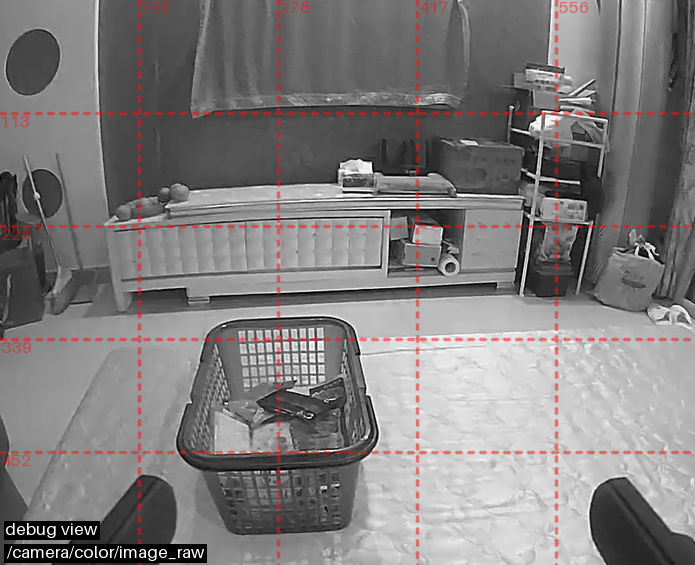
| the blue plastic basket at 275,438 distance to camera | 0.50 m |
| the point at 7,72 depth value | 1.73 m |
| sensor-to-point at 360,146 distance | 2.13 m |
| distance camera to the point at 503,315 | 1.89 m |
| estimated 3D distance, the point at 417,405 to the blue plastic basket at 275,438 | 0.24 m |
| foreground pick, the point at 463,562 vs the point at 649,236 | the point at 463,562 |
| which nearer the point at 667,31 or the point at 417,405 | the point at 417,405 |
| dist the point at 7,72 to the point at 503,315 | 2.49 m |
